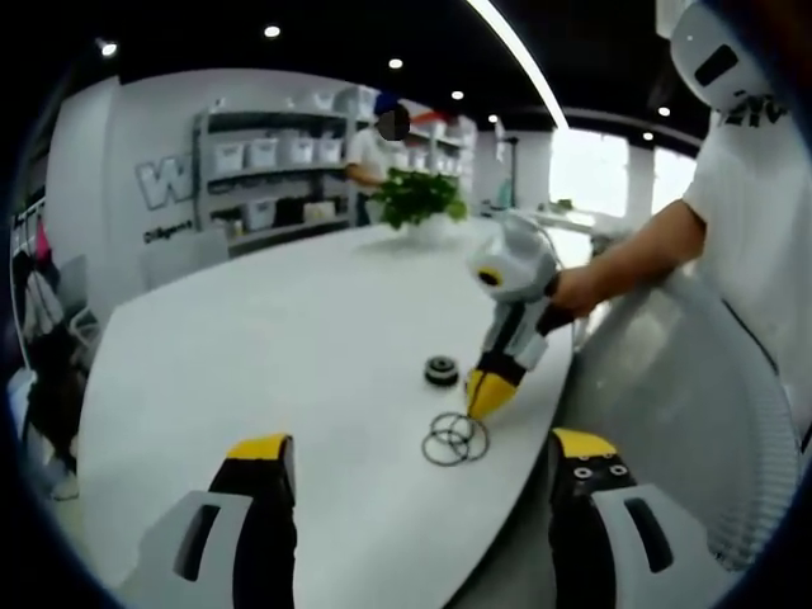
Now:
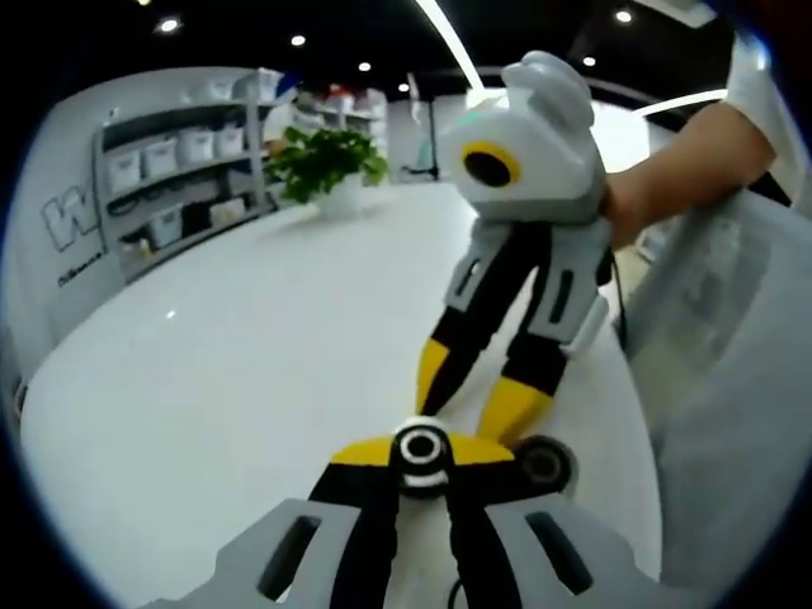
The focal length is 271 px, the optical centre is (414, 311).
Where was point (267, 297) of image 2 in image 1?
[371, 294]
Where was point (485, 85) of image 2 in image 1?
[570, 125]
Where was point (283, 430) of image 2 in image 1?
[382, 354]
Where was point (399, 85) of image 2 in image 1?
[488, 116]
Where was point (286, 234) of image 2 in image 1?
[380, 250]
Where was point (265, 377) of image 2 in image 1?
[373, 333]
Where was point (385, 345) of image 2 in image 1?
[438, 331]
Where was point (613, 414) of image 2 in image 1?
[542, 384]
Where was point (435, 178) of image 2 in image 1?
hidden
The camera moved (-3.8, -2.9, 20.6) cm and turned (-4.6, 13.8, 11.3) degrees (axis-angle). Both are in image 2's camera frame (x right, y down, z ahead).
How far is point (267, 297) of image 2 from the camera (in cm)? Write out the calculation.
In image 1: (371, 294)
Lens distortion: too large to triangulate
Depth by eye ≈ 31.6 cm
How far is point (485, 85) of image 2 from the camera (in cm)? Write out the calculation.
In image 1: (570, 125)
Lens distortion: too large to triangulate
Depth by eye ≈ 361.1 cm
